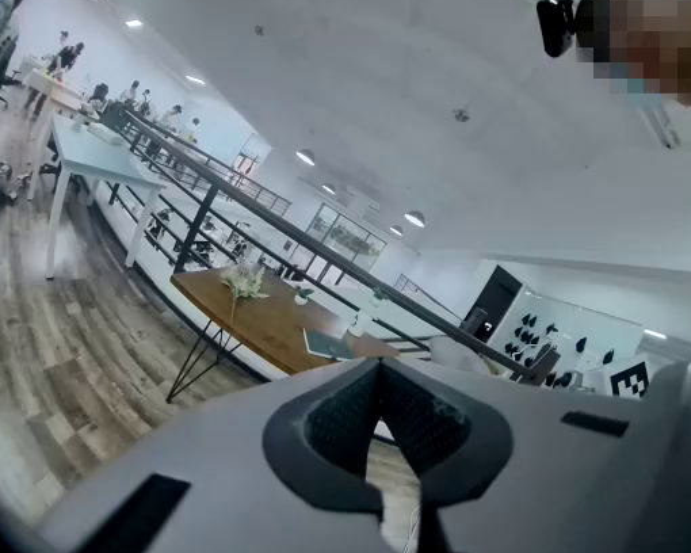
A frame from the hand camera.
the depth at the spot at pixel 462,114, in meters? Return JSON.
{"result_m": 2.015}

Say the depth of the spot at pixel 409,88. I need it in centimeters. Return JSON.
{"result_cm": 212.7}

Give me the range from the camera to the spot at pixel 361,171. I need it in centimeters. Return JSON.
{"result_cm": 478.0}

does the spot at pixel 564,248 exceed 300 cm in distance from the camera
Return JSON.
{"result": false}

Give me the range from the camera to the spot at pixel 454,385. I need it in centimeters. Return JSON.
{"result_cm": 7.1}

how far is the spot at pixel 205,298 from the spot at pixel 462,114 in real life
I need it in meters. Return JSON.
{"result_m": 3.343}

